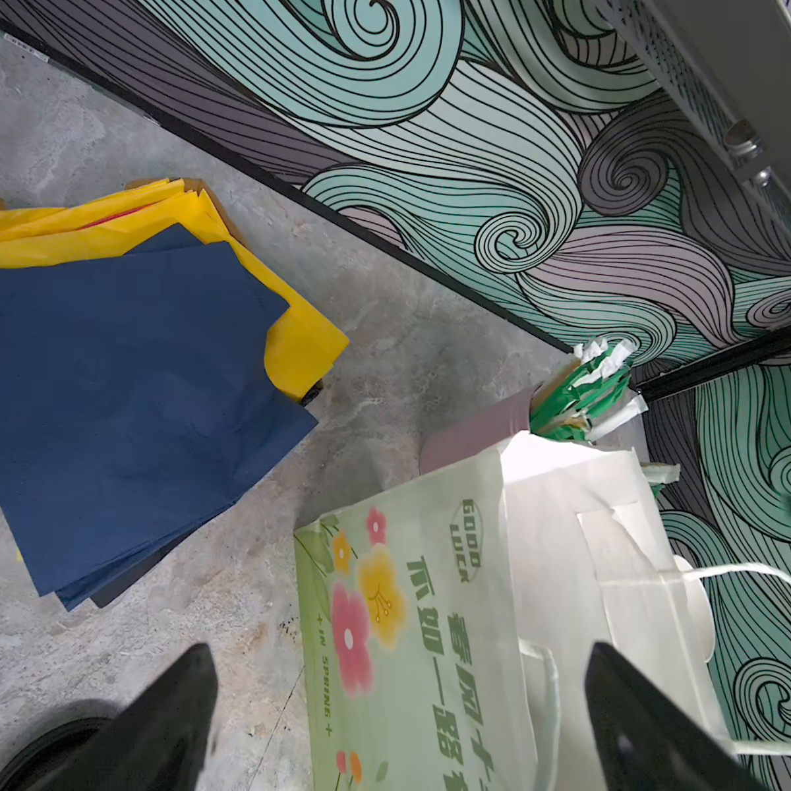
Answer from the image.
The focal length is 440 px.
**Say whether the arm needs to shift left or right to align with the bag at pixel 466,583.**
Relative to the end effector, the bag at pixel 466,583 falls on the right.

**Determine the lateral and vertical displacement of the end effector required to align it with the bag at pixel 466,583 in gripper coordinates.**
The alignment correction needed for the bag at pixel 466,583 in the gripper frame is 0.031 m to the right and 0.068 m down.

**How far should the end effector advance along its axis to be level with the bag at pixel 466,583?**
Along the gripper's pointing direction, the bag at pixel 466,583 lies ahead of the fingertips by 0.083 m.

